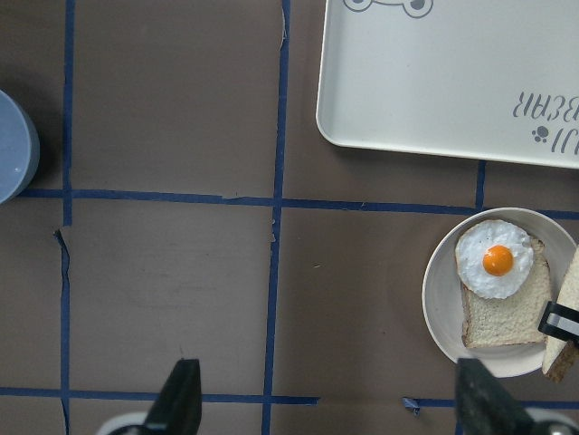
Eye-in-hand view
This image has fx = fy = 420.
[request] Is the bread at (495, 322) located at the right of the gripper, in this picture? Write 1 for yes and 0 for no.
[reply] 1
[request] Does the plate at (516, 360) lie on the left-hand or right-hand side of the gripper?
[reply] Right.
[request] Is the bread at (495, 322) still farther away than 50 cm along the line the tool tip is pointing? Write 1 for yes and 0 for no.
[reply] 0
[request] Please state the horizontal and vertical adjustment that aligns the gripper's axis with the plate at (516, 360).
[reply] Right: 25.7 cm, down: 14.8 cm.
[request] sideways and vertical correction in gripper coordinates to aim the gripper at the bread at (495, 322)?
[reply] Right: 22.8 cm, down: 9.9 cm.
